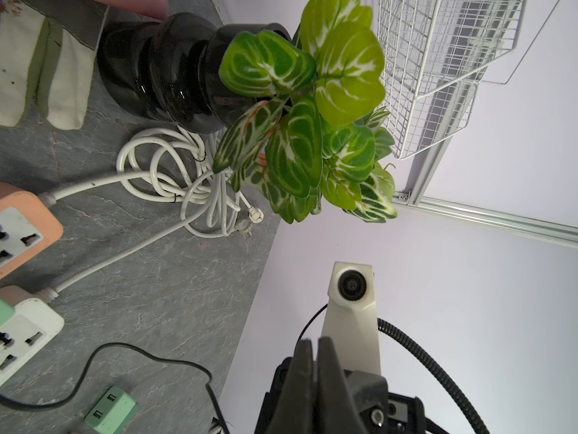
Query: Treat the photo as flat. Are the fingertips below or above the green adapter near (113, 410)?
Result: above
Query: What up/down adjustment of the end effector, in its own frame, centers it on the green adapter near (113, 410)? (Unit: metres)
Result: down: 0.258
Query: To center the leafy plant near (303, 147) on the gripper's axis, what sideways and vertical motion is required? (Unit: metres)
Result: left: 0.002 / up: 0.059
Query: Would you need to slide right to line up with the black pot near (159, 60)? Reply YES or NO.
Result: NO
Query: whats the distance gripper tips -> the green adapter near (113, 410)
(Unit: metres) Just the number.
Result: 0.372
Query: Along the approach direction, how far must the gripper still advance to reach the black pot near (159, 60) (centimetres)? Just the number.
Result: 18.5
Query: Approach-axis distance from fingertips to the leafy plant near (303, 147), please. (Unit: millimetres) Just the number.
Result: 71
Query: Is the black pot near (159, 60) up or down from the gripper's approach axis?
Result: up
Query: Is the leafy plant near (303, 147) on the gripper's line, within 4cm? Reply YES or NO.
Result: NO
